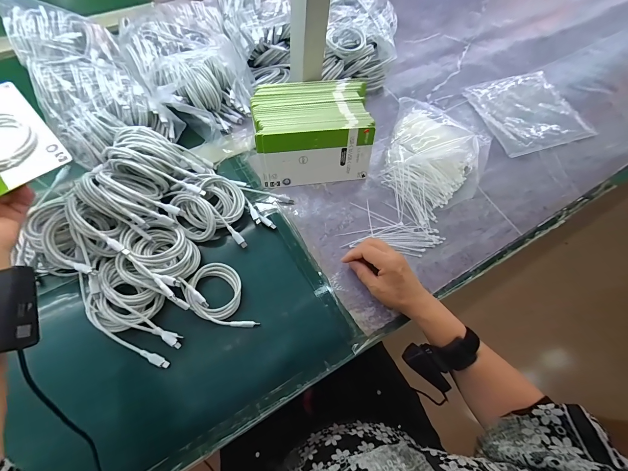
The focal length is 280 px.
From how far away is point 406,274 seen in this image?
39.2 centimetres

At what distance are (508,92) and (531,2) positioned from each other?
1.400ft

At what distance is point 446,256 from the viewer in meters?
0.467

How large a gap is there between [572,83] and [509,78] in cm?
17.7

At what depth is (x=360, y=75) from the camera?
22.55 inches

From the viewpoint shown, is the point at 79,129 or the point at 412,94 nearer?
the point at 79,129

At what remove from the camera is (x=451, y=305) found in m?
2.449

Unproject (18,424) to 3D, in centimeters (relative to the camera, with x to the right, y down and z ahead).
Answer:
(-35.3, 22.6, 33.6)

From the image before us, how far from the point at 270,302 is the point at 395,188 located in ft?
0.964

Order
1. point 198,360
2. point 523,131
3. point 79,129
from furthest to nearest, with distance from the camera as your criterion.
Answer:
point 523,131, point 79,129, point 198,360

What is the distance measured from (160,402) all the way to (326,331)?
0.238 meters

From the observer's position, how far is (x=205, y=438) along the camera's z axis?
35.6 centimetres

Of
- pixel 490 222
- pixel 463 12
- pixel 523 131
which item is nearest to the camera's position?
pixel 490 222

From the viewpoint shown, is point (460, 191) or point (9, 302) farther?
point (460, 191)

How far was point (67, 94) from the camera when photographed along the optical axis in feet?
1.537

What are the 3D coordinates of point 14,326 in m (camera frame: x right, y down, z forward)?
(-0.261, 0.080, 0.245)

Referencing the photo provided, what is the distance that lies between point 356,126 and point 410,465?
0.432m

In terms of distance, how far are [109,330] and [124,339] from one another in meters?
0.023

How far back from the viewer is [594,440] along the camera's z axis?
0.291 meters

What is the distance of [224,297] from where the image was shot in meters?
0.417

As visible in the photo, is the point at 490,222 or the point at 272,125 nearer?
the point at 272,125

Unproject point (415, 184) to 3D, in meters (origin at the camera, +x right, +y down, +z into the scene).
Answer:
(0.182, -0.091, 0.502)

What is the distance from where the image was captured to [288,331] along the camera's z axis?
0.412 m
